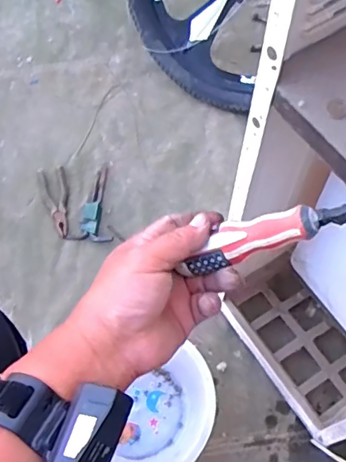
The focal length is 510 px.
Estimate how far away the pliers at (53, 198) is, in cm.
106.3
